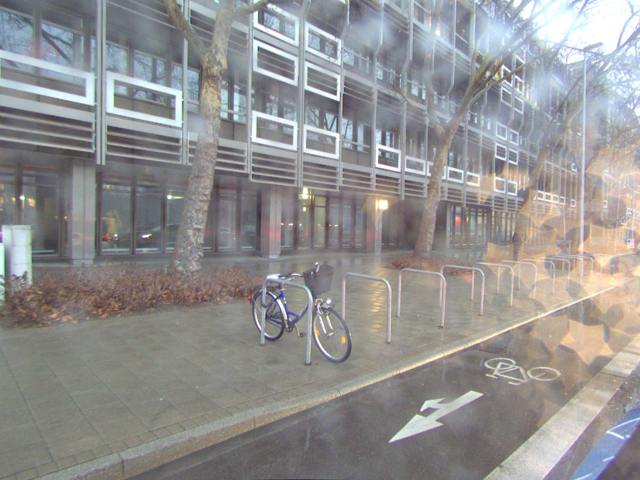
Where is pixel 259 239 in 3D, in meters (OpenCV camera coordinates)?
(-3.08, -0.05, 19.84)

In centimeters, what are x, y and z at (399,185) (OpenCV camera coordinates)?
(413, -273, 2097)

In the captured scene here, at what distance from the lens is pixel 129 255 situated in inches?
578

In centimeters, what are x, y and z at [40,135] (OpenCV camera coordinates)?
(-761, -275, 1041)

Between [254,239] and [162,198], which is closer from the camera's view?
[162,198]

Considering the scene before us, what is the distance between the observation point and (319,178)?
1706 centimetres

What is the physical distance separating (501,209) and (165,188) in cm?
2494

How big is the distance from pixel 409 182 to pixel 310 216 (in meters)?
5.66

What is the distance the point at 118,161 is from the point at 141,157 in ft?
4.64

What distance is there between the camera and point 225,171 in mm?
14648

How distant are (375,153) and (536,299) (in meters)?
11.5

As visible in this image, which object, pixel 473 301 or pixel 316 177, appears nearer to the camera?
pixel 473 301

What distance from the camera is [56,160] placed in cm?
1204

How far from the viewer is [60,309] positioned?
600 centimetres

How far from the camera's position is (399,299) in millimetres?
8612

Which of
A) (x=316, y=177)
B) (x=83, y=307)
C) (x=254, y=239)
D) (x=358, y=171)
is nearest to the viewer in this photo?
(x=83, y=307)

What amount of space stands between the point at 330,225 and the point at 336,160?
28.0ft

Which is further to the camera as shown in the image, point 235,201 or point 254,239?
point 254,239

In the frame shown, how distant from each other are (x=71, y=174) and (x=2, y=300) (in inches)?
253

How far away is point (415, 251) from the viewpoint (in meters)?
15.8

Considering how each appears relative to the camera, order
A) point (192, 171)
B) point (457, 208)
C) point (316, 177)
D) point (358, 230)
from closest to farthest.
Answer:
point (192, 171)
point (316, 177)
point (358, 230)
point (457, 208)

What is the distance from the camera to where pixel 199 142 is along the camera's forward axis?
27.8ft

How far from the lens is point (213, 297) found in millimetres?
7496
